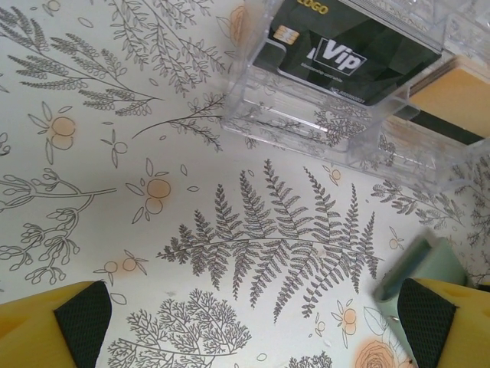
gripper pushed 3.1 inches where it points... still short of the black chip card marked Vip at (344, 54)?

Yes

gripper pushed 4 inches where it points... still short of the orange card at (459, 100)?

Yes

gripper pushed 3 inches where it points... still short of the card holder at (421, 264)?

Yes

